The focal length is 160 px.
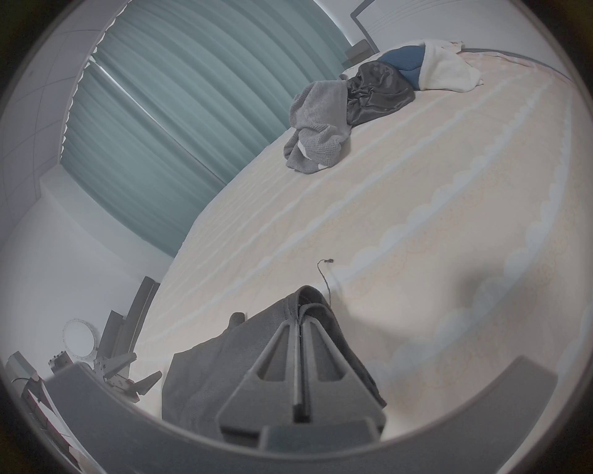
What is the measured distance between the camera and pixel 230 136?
1.20 m

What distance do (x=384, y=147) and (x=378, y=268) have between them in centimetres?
17.3

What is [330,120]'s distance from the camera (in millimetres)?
241

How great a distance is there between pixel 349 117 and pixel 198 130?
1450 mm

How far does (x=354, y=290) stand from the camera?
11.1cm

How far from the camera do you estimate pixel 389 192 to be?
139mm

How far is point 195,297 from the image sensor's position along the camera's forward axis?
0.971 ft

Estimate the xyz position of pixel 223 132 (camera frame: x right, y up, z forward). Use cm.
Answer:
(-63.2, 90.6, 116.7)

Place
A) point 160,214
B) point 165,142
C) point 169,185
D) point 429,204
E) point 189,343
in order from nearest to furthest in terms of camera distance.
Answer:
point 429,204 < point 189,343 < point 165,142 < point 169,185 < point 160,214

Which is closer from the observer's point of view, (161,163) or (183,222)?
(161,163)

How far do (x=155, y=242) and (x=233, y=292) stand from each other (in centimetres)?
253.5

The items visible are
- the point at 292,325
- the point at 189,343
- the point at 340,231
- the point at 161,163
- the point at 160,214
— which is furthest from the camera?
the point at 160,214

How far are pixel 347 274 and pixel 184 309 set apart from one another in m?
0.38

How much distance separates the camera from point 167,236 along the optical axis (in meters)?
1.82

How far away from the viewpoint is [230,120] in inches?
43.69

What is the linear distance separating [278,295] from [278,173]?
12.98 inches

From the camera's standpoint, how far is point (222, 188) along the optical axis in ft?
4.92

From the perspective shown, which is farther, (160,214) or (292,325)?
(160,214)

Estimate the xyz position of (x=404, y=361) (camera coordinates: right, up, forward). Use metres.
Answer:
(0.060, -0.069, 0.065)

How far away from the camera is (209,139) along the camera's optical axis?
117.9 cm

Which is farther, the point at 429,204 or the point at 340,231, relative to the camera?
the point at 340,231

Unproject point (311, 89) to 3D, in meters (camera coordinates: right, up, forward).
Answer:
(0.030, 0.288, 0.242)

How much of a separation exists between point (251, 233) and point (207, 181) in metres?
1.51
